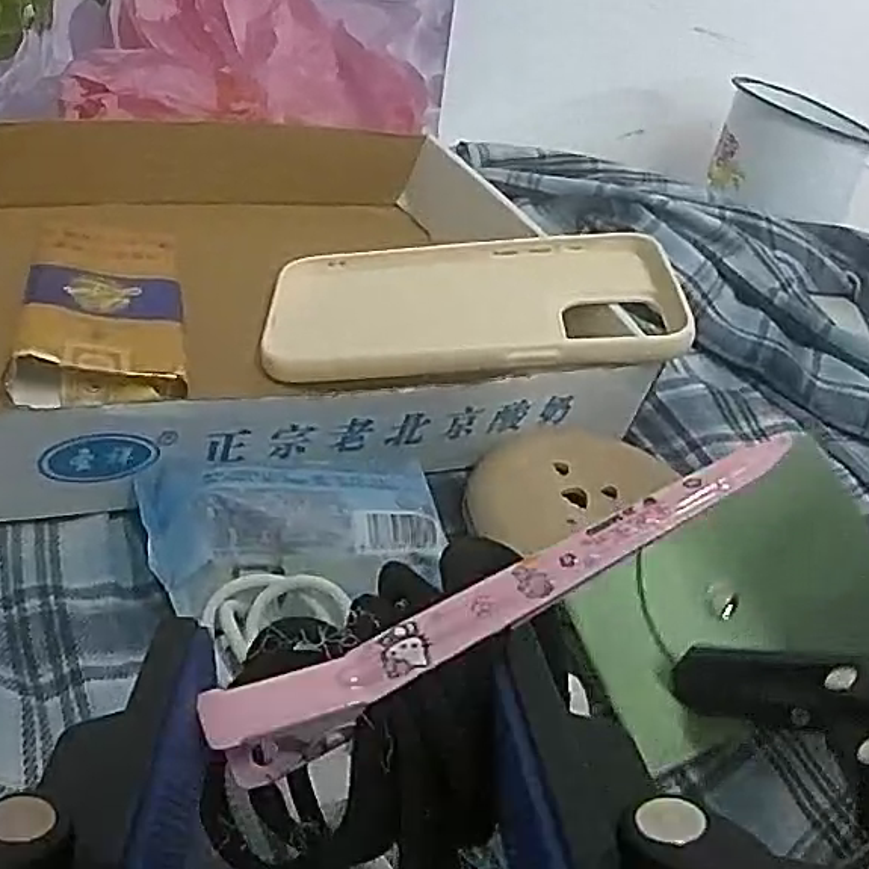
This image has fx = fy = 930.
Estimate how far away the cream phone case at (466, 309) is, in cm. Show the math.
Actual size ≈ 14.9 cm
Edge pixels: (265, 324), (682, 293)
Size in pixels = √((682 - 265)² + (324 - 293)²) = 418 px
Distance from the camera = focal length · actual size / size in pixels = 930 · 14.9 / 418 = 33.2 cm
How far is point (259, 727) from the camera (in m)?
0.105
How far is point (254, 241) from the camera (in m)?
0.382
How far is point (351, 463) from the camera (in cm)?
24.7
